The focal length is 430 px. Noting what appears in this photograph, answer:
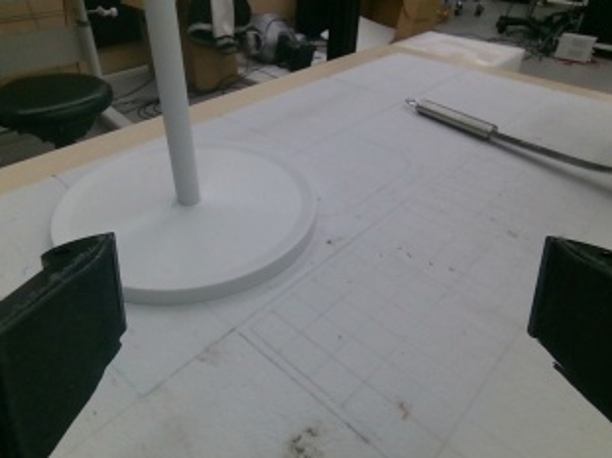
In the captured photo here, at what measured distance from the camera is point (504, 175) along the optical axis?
41.9 centimetres

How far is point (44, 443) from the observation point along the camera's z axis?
61 mm

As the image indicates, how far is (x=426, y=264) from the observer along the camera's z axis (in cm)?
31.3

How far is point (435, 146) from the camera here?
1.519 feet

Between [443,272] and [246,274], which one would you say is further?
[443,272]

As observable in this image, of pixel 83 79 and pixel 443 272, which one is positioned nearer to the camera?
pixel 443 272

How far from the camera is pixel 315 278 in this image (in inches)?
11.68

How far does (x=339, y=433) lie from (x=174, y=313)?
0.403 ft

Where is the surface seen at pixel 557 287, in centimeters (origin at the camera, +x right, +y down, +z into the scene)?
(5.0, 1.2, 8.7)

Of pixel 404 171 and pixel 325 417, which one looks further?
pixel 404 171

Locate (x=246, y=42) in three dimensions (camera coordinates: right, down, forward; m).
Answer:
(-0.335, -1.057, 2.391)

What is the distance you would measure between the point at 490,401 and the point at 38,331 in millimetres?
231

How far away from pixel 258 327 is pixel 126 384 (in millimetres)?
80

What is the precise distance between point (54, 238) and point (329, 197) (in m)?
0.220

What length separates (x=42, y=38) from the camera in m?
1.633

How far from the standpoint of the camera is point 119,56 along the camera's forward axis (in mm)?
2413

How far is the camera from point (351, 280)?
0.975 ft

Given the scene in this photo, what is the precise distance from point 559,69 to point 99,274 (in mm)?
3187

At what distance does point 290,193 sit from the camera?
35.8 cm

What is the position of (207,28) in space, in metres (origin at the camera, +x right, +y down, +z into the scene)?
(-0.460, -0.937, 1.963)

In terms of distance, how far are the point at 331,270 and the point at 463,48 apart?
2371 millimetres

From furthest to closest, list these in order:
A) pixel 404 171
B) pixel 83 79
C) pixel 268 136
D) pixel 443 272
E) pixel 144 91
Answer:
pixel 144 91, pixel 83 79, pixel 268 136, pixel 404 171, pixel 443 272

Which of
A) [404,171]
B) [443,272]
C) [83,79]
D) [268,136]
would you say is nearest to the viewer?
[443,272]
